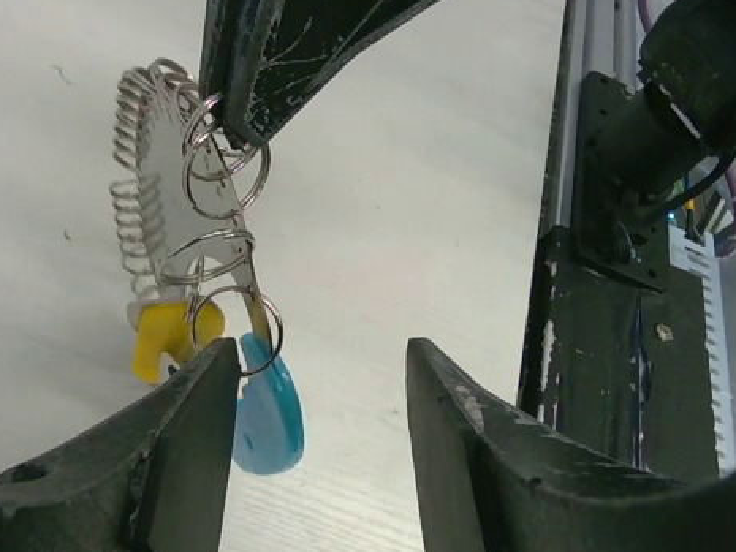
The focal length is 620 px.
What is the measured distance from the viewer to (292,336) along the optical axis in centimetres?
31.3

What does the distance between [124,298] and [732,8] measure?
0.357 m

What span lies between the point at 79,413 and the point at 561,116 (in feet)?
1.311

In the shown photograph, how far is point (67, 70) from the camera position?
1.138ft

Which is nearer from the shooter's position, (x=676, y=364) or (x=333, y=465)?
(x=333, y=465)

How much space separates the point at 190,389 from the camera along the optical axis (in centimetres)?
10.6

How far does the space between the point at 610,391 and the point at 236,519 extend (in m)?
0.223

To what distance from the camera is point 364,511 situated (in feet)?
0.927

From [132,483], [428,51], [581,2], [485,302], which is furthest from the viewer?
[581,2]

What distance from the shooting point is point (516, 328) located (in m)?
0.367

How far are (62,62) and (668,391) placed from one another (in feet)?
1.335

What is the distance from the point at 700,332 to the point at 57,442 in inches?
14.97

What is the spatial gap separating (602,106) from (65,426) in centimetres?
43.6

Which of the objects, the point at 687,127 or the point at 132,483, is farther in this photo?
the point at 687,127

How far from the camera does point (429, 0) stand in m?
0.125

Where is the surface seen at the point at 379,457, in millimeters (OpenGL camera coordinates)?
(5, -87, -298)

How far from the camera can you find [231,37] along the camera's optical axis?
11.1cm

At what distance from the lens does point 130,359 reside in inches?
10.96

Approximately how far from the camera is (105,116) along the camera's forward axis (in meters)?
0.340

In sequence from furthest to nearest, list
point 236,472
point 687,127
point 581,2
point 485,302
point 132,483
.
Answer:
point 581,2 → point 687,127 → point 485,302 → point 236,472 → point 132,483

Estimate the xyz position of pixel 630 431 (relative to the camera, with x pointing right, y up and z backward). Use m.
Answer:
(0.146, -0.087, -0.353)

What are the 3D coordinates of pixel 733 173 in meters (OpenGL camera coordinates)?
(0.292, 0.082, -0.508)
